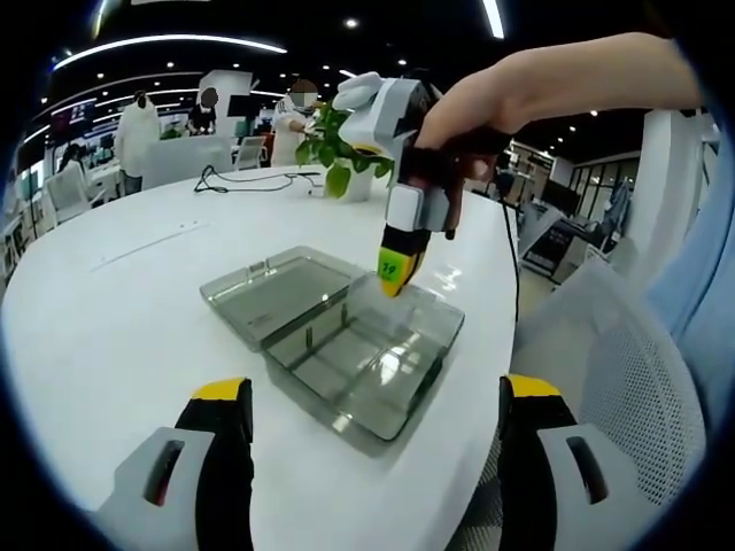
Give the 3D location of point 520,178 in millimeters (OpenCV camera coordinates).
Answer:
(3020, -1953, 4031)

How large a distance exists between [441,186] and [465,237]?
1.637 ft

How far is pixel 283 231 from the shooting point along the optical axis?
1.430 feet

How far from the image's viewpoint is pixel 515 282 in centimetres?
43.5

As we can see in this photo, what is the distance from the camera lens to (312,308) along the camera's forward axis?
0.21 m

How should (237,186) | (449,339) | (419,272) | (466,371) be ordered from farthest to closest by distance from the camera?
(237,186)
(419,272)
(466,371)
(449,339)

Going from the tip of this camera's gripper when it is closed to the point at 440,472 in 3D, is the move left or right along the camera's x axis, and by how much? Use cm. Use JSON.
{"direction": "right", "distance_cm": 4.7}

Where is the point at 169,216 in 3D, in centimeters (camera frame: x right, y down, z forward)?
(-48.7, -13.7, 41.4)

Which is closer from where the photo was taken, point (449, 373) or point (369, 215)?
point (449, 373)

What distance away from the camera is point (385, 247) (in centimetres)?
18.5

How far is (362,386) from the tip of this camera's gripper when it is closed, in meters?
0.09

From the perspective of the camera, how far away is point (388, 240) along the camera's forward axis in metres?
0.18

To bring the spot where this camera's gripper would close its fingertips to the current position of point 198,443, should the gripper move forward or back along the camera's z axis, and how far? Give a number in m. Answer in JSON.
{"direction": "back", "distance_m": 0.067}

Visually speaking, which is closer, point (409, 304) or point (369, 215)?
point (409, 304)

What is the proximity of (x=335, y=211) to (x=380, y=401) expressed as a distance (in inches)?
19.27

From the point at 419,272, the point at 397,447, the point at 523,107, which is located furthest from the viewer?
the point at 419,272

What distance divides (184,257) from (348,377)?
316mm

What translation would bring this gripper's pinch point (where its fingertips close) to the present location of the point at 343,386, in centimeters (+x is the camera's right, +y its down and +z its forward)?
(-2.9, 3.7, 7.4)

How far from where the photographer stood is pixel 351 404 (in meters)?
0.18

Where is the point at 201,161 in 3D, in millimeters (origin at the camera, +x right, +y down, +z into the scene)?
(-781, -512, 810)

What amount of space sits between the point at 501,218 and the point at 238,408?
120.5 cm

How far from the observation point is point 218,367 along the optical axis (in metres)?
0.17

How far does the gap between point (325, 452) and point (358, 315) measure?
6.32 inches

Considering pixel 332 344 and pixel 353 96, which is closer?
pixel 353 96

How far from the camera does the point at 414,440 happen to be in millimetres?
155

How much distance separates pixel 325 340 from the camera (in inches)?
9.05

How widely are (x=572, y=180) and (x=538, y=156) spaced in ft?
3.19
